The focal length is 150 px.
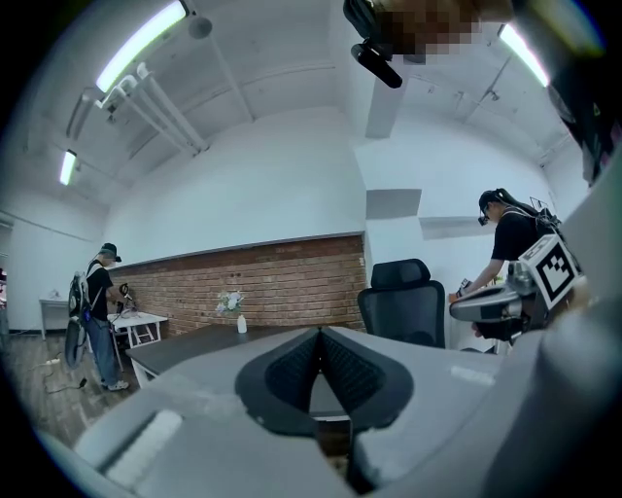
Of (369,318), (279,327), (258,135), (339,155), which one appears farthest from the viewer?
(258,135)

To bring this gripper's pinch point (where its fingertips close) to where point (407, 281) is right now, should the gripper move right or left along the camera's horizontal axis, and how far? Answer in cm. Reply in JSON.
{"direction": "right", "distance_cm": 53.5}

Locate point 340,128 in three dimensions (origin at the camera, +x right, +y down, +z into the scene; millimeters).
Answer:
(263, -1261, 1235)

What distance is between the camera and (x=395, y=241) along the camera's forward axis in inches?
36.43

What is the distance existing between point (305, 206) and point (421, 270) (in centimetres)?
90.2

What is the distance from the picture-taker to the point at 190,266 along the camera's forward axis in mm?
1246

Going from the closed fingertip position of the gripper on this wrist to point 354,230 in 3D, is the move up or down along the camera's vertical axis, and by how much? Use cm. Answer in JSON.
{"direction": "up", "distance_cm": 20.7}

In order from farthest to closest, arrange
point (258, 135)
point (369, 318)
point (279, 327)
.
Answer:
point (258, 135)
point (279, 327)
point (369, 318)

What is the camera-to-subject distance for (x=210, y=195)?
1.23 metres

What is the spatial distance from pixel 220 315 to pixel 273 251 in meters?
0.78

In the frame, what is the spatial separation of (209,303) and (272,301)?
0.66 m

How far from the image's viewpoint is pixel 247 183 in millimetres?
1201

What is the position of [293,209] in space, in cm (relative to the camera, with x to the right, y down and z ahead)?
(-16.2, -32.3, 110.0)

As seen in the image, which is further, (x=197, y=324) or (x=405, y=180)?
(x=197, y=324)

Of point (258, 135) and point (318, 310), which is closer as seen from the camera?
point (318, 310)

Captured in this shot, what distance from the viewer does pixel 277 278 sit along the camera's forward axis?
1151mm

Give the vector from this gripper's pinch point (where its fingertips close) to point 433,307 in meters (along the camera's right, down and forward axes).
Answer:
(0.673, 0.271, 0.562)

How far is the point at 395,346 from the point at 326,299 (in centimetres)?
106.8

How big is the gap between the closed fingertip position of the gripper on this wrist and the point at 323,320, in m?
1.06

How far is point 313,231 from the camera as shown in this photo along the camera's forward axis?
105.4cm

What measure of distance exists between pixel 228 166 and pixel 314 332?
175.7cm

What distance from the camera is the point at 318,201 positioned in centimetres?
109.3

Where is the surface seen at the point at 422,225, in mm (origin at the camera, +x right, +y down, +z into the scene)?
(912, -223, 1074)

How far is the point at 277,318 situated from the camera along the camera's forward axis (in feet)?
3.57

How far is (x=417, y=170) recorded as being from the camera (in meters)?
0.86

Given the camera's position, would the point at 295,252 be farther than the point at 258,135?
No

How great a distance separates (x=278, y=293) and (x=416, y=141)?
5.934ft
